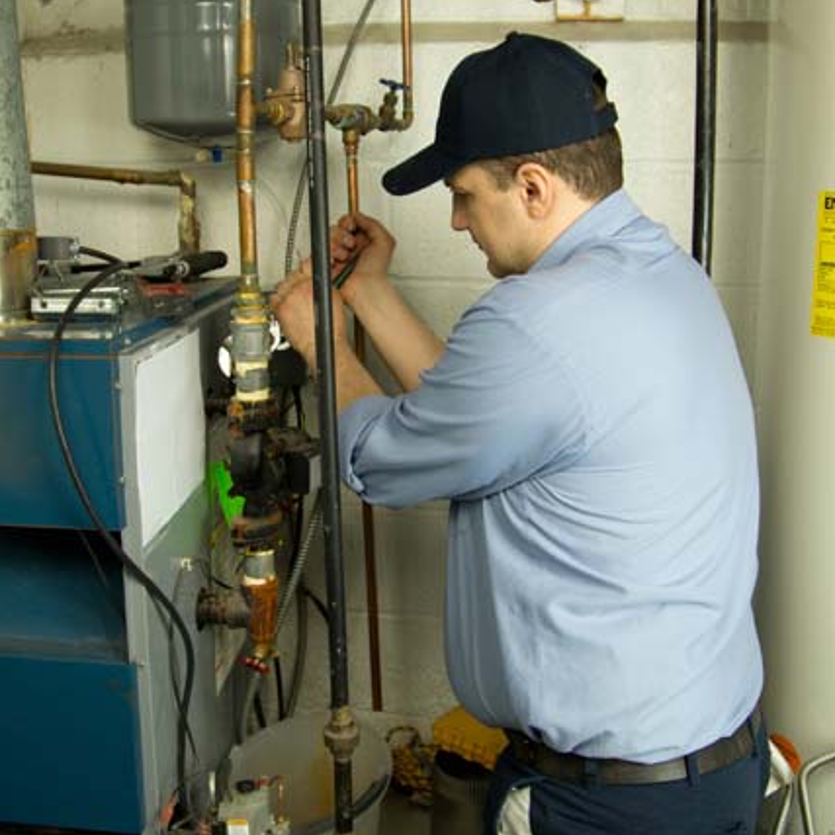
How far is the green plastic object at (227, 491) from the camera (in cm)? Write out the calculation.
Edge pixels: (210, 464), (237, 520)
Actual span ≈ 9.4 cm
Apparent span = √((237 - 210)² + (520 - 464)²) = 62 px
Focal length ≈ 970 px
Depth = focal length × actual span / apparent span = 970 × 9.4 / 62 = 147.1 cm
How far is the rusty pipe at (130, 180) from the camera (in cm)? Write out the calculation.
Edge pixels: (31, 161), (200, 248)
Actual span ≈ 34.5 cm
Apparent span = √((200 - 31)² + (248 - 161)²) = 190 px
Depth = focal length × actual span / apparent span = 970 × 34.5 / 190 = 176.1 cm
